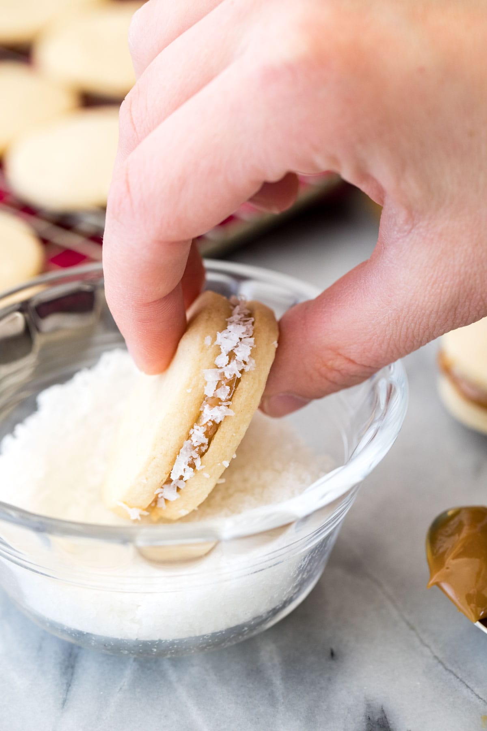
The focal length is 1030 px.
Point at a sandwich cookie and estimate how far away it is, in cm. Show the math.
Location: (192, 410)
Endpoints: (130, 517), (255, 303)
Size in pixels = sqrt((255 - 130)^2 + (517 - 303)^2) = 248 px
True size: about 5.1 cm
Depth = focal length * true size / size in pixels = 1030 * 5.1 / 248 = 21.2 cm
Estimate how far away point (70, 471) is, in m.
0.245
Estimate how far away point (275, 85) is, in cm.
16.9
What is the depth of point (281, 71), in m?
0.168
